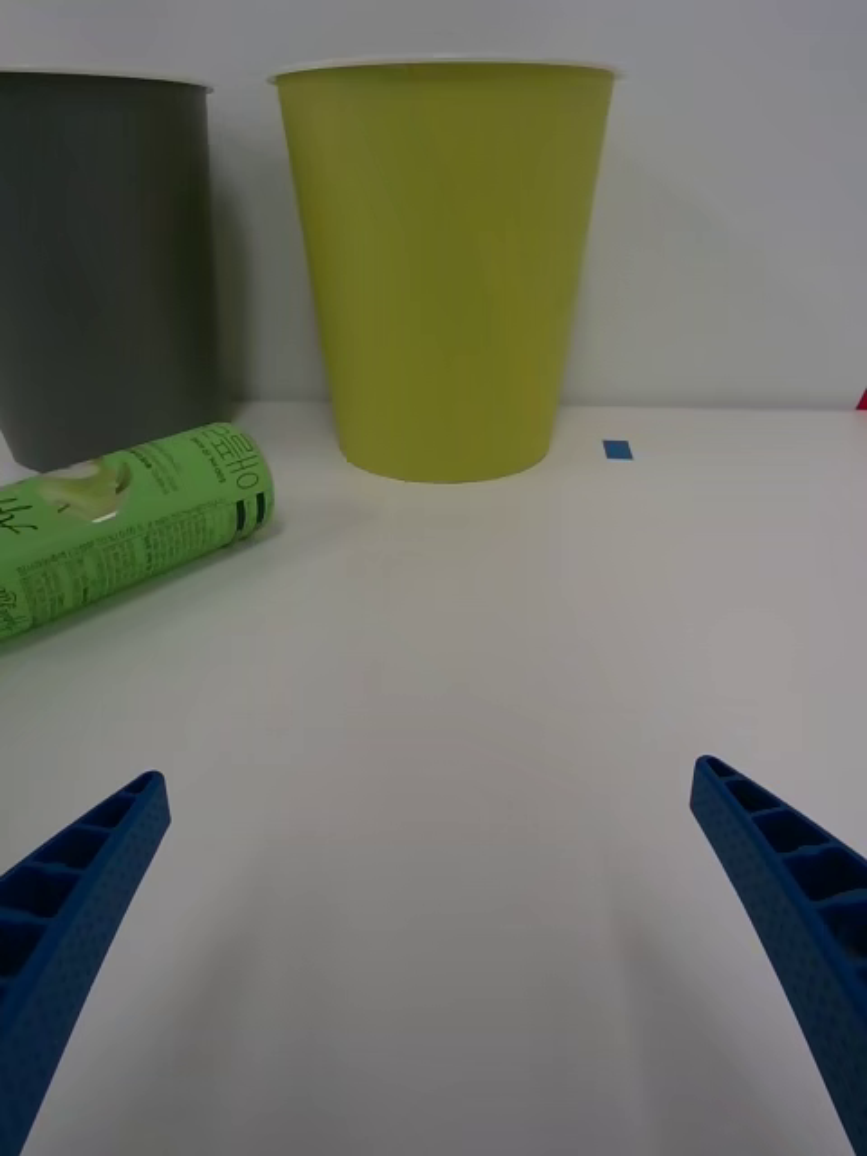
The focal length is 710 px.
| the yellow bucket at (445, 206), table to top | 22 cm |
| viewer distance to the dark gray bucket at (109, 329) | 44 cm |
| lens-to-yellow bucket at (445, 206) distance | 37 cm |
